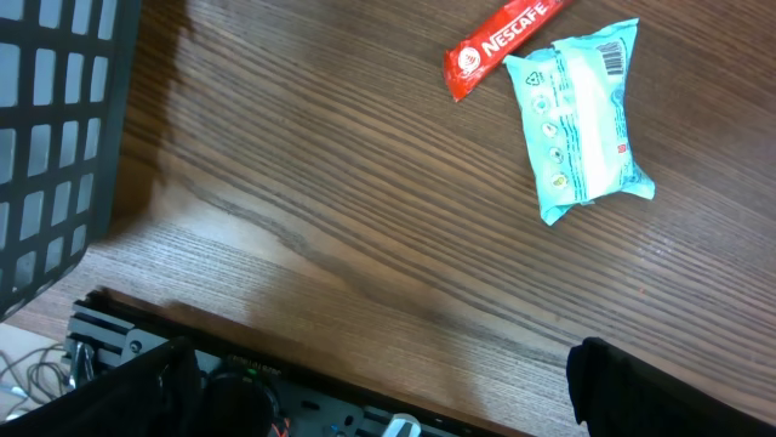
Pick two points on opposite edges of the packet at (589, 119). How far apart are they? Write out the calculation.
Physical size ~ 10.5 cm
Endpoints: (570, 37), (607, 193)
Size in pixels = sqrt((607 - 570)**2 + (193 - 37)**2) = 160 px
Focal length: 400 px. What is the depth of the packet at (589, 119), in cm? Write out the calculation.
Depth = focal length * physical size / size in pixels = 400 * 10.5 / 160 = 26.2 cm
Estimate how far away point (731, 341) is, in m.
0.339
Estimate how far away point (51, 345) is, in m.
0.341
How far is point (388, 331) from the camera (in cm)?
33.8
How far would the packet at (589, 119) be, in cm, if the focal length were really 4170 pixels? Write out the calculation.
Depth = focal length * physical size / size in pixels = 4170 * 10.5 / 160 = 273.7 cm
